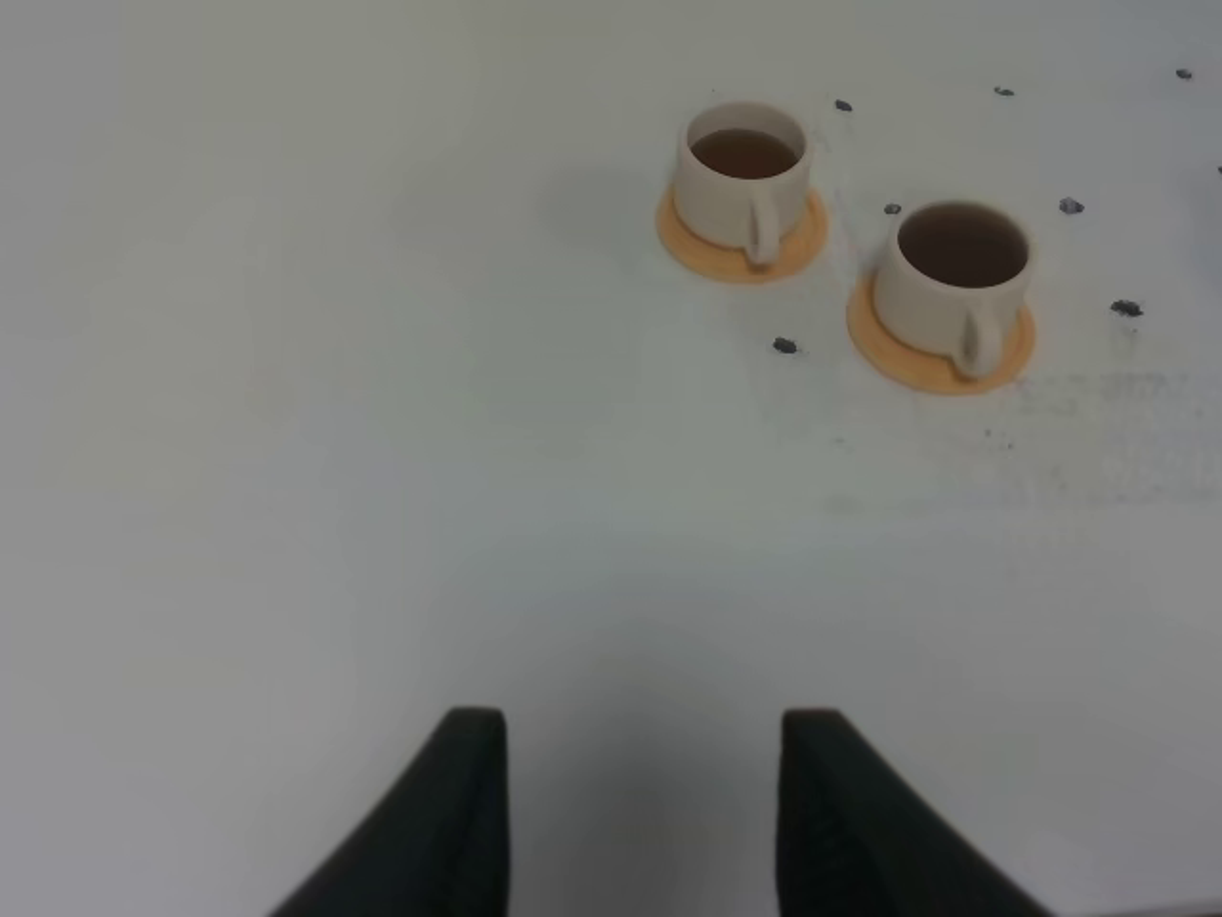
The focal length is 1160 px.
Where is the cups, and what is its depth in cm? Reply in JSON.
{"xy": [745, 172], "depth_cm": 52.1}
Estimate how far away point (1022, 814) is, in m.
0.366
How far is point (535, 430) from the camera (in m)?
0.468
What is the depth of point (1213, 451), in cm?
45.6
